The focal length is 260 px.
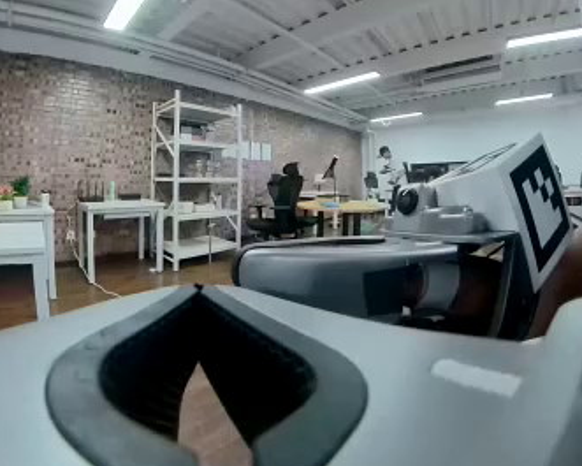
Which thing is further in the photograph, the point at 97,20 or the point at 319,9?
the point at 319,9

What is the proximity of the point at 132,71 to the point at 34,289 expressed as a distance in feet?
6.865

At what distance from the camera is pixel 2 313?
3.047ft

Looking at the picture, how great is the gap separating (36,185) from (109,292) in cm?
118.2

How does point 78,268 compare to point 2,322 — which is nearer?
point 2,322

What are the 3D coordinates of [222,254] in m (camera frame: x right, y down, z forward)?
(-0.636, 0.216, 2.522)

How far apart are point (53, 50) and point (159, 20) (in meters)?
1.143

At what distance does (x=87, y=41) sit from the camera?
1.410 metres

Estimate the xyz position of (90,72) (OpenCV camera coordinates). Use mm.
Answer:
(-1675, -1361, 1547)

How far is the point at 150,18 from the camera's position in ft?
5.863

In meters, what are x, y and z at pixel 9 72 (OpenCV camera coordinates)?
(-2.106, -1.163, 1.004)

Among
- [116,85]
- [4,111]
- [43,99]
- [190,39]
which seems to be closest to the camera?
[4,111]

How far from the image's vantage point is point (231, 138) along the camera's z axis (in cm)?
295.8

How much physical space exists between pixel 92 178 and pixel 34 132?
2.183 feet

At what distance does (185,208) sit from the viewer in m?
2.290

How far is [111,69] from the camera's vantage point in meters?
1.689

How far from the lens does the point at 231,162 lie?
3066 mm

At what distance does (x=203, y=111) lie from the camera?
2.269 meters

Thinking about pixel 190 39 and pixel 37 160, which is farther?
pixel 190 39

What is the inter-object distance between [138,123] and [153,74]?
21.51 inches

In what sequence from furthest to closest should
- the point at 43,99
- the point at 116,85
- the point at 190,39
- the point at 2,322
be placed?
the point at 190,39, the point at 116,85, the point at 43,99, the point at 2,322

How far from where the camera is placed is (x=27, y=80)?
1.140 m

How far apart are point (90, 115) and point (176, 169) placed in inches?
37.51
